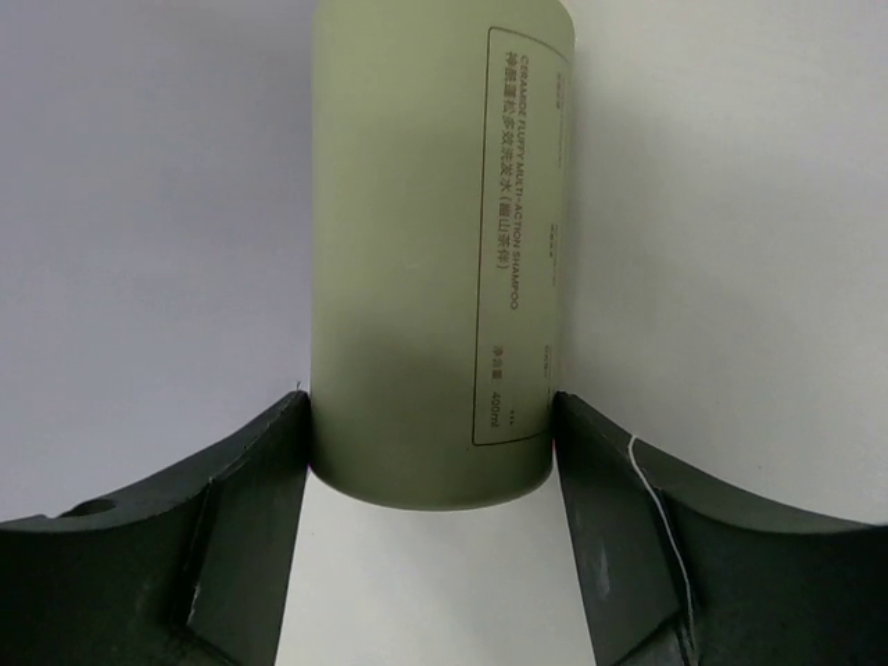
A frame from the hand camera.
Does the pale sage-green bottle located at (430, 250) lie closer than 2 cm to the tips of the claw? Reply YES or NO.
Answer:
NO
